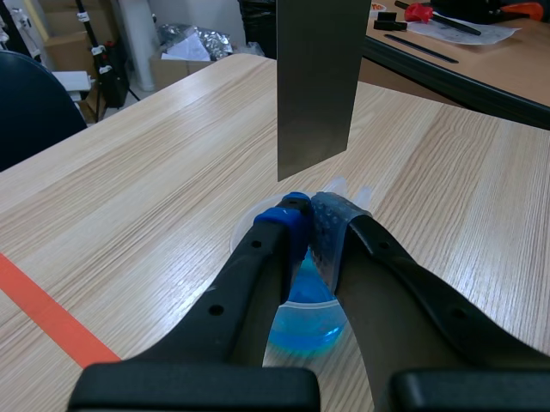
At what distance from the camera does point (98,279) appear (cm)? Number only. 29.3
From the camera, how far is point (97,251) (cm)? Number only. 31.5
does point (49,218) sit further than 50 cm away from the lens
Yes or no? No.
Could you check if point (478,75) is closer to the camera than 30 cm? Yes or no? No.
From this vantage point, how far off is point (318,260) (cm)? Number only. 12.8
